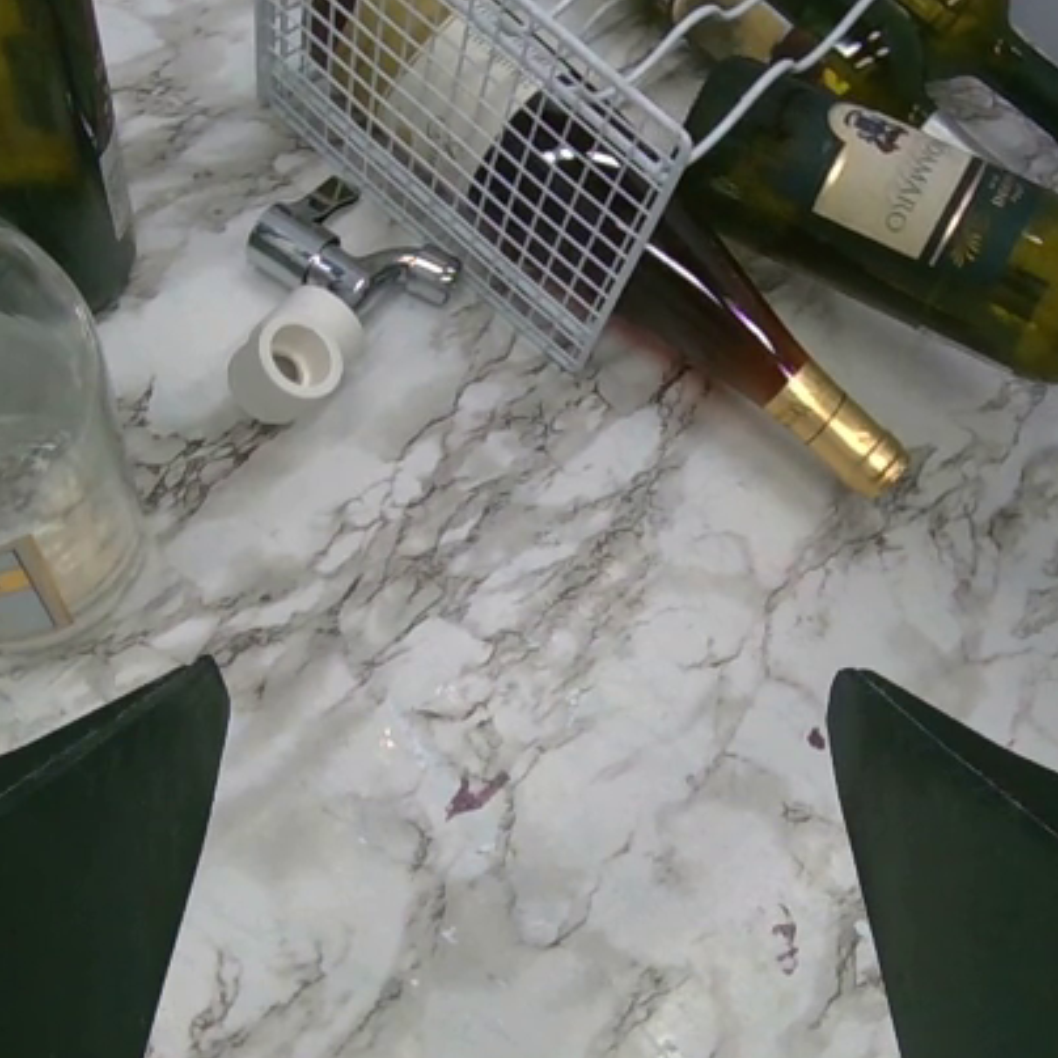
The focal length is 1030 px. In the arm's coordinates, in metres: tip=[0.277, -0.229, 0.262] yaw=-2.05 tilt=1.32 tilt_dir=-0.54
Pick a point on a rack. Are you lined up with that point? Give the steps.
Rack: pixel (415, 40)
Spot straight below the gripper: (383, 902)
Offset right in the picture ≈ -0.021 m, after correcting for the viewing angle (in raw pixels, the point is right of the landing spot)
Offset up in the picture ≈ 0.325 m
Picture right, in the arm's axes = (cos(yaw), sin(yaw)) = (cos(-2.05), sin(-2.05)) = (-0.461, -0.887)
Picture up, in the arm's axes = (-sin(yaw), cos(yaw)) = (0.887, -0.461)
Move = offset right × picture right + offset up × picture up = -0.021 × (-0.461, -0.887) + 0.325 × (0.887, -0.461) = (0.298, -0.131) m
Target = tip + move = (0.277, -0.229) + (0.298, -0.131) = (0.575, -0.360) m
Length of the move = √(0.298² + (-0.131)²) = 0.326 m
Lined up (within 0.02 m)? 0.326 ≥ 0.02, so no
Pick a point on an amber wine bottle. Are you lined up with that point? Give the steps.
Amber wine bottle: pixel (828, 184)
Spot straight below the gripper: (383, 902)
Offset right in the picture ≈ 0.153 m
Offset up in the picture ≈ 0.278 m
Picture right, in the arm's axes = (cos(yaw), sin(yaw)) = (cos(-2.05), sin(-2.05)) = (-0.461, -0.887)
Picture up, in the arm's axes = (-sin(yaw), cos(yaw)) = (0.887, -0.461)
Move = offset right × picture right + offset up × picture up = 0.153 × (-0.461, -0.887) + 0.278 × (0.887, -0.461) = (0.176, -0.264) m
Target = tip + move = (0.277, -0.229) + (0.176, -0.264) = (0.453, -0.493) m
Length of the move = √(0.176² + (-0.264)²) = 0.317 m
Lined up (within 0.02 m)? 0.317 ≥ 0.02, so no
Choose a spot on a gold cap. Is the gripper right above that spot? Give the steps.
Gold cap: pixel (868, 459)
Spot straight below the gripper: (383, 902)
Offset right in the picture ≈ 0.188 m
Offset up in the picture ≈ 0.182 m
Picture right, in the arm's axes = (cos(yaw), sin(yaw)) = (cos(-2.05), sin(-2.05)) = (-0.461, -0.887)
Picture up, in the arm's axes = (-sin(yaw), cos(yaw)) = (0.887, -0.461)
Move = offset right × picture right + offset up × picture up = 0.188 × (-0.461, -0.887) + 0.182 × (0.887, -0.461) = (0.075, -0.251) m
Target = tip + move = (0.277, -0.229) + (0.075, -0.251) = (0.352, -0.480) m
Length of the move = √(0.075² + (-0.251)²) = 0.262 m
Lined up (within 0.02 m)? 0.262 ≥ 0.02, so no
